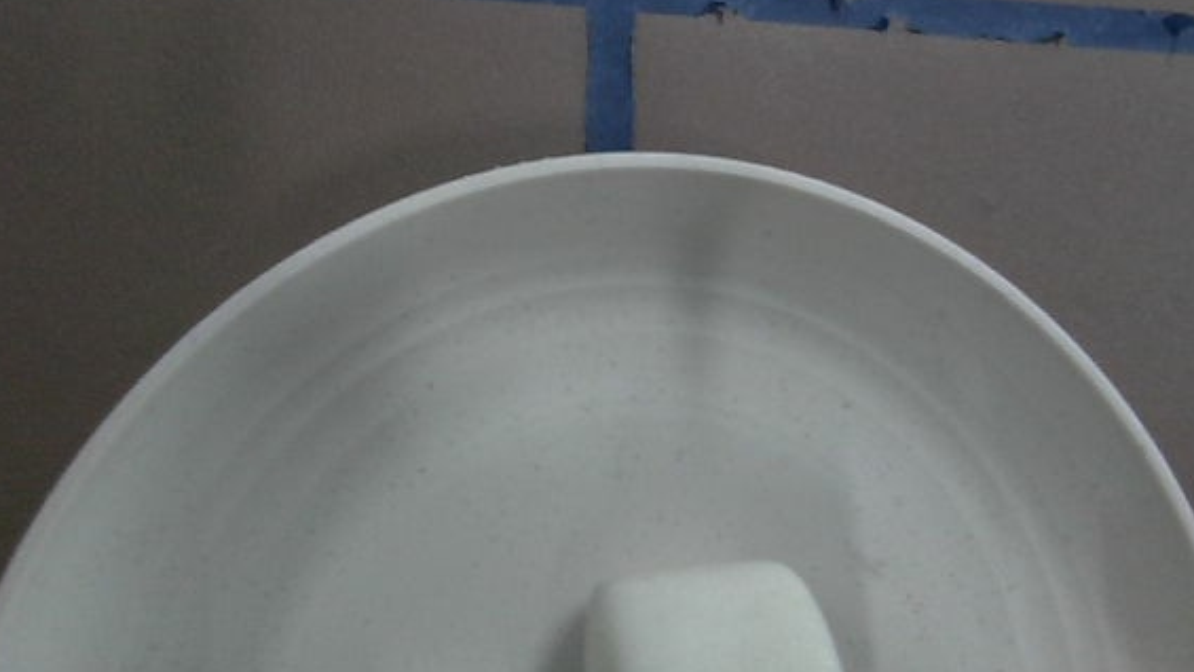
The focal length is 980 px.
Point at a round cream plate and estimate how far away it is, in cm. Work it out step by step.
Position in the image: (552, 379)
Edges: (98, 433), (1144, 433)
Size in pixels = 1144 - 98 = 1046 px
Real size ~ 17.2 cm
Depth = focal length * real size / size in pixels = 980 * 17.2 / 1046 = 16.1 cm
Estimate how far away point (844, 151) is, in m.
0.204
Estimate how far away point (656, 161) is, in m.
0.168
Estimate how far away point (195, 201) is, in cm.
18.1
